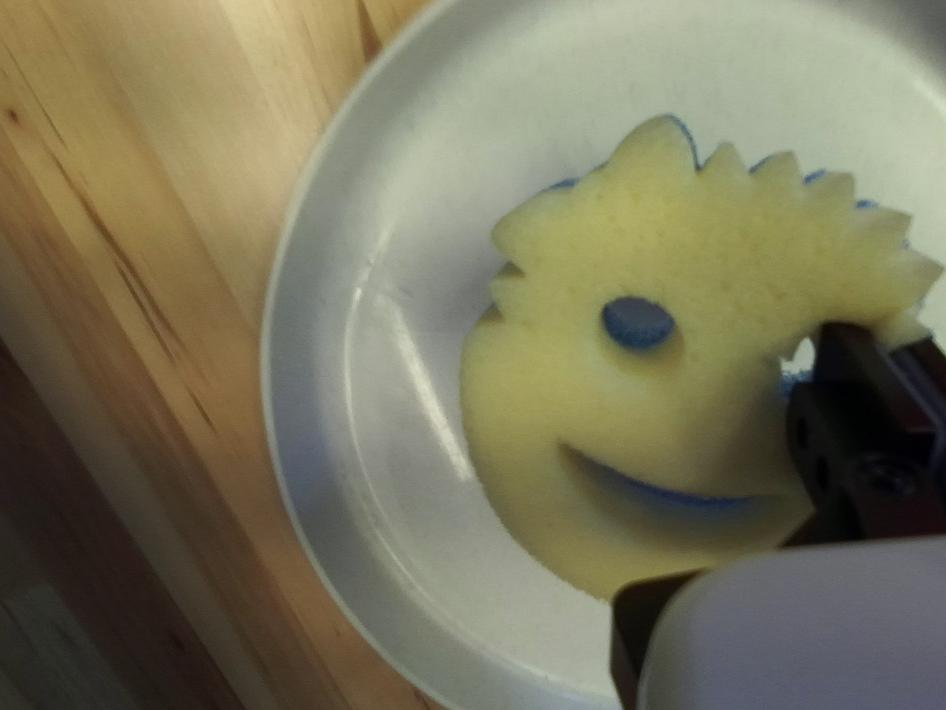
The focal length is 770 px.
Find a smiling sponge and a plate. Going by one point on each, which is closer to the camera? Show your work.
Smiling sponge: pixel (686, 264), depth ≈ 14.4 cm
Plate: pixel (905, 74), depth ≈ 21.0 cm
Comparison: 14.4 < 21.0
Answer: smiling sponge
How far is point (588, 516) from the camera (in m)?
0.166
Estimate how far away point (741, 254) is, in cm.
14.2
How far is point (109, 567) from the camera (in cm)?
26.0
